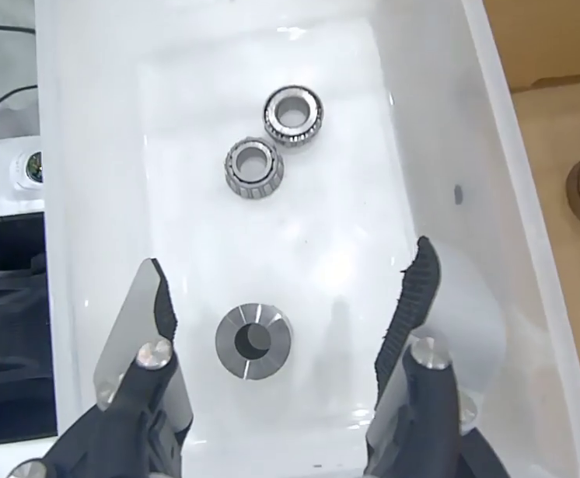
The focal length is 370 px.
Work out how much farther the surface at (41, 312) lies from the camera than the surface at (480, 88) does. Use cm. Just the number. 41.3
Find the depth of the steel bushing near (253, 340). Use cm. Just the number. 20.2
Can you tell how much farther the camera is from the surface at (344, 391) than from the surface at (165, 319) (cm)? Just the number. 12.0
